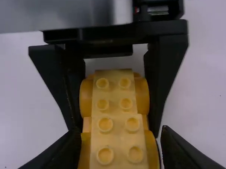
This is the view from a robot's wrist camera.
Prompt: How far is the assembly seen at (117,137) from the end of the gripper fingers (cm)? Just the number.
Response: 0.9

